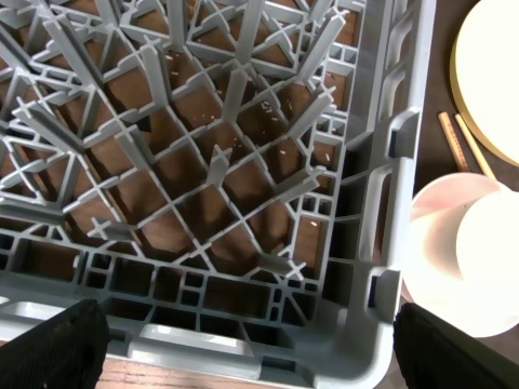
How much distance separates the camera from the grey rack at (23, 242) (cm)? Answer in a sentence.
The camera is 24.7 cm from the grey rack at (23, 242).

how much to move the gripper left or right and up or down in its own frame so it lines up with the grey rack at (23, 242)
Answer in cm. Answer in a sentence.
The in-plane displacement from the gripper axis to the grey rack at (23, 242) amounts to 16.0 cm left and 6.7 cm down.

